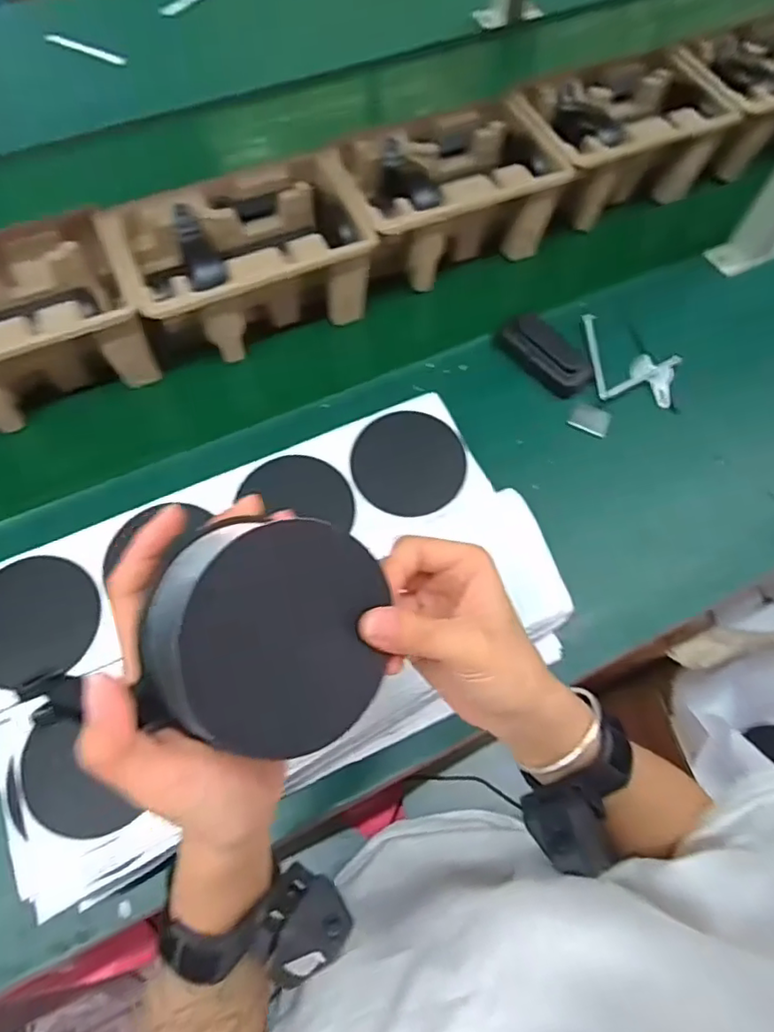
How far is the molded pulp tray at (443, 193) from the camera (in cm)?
64.0
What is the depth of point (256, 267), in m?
0.54
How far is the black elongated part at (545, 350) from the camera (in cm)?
59.9
